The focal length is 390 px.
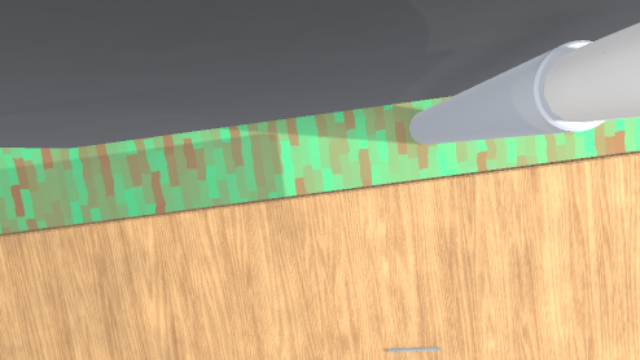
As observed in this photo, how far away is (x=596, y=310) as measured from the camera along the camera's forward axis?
1.393 feet

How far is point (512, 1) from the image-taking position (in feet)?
1.10

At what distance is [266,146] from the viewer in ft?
3.50

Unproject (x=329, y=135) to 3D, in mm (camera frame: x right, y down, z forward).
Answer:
(27, -120, 1059)

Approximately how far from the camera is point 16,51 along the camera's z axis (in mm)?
301

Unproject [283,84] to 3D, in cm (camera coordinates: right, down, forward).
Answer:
(-5.3, -13.7, 57.2)

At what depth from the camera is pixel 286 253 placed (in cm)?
43.3

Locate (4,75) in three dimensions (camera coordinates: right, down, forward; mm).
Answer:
(-282, -93, 358)

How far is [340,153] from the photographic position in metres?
1.06

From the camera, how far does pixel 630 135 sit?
1030 millimetres

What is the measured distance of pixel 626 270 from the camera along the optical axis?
420 mm

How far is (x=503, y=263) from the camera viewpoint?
42.5 cm
